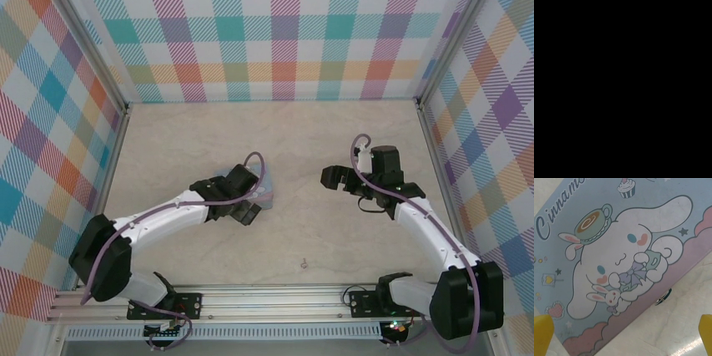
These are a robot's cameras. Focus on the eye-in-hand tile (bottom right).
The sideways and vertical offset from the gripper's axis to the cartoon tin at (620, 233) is 0.2 inches left and 1.8 inches up.
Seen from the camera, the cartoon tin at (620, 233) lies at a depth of 4.5 inches.
